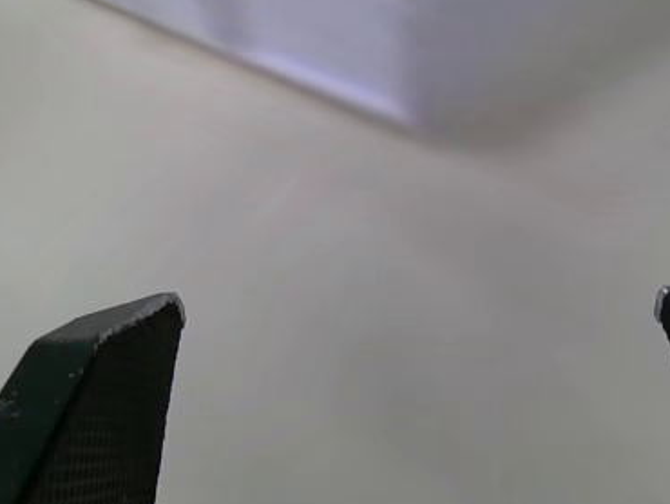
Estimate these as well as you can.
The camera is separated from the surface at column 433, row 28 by 27.8 cm.
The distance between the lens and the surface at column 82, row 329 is 7.8 cm.
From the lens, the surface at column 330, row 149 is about 30.8 cm away.
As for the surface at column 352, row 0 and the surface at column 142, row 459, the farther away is the surface at column 352, row 0.
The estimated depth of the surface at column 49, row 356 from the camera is 7.1 cm.
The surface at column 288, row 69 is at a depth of 33.2 cm.
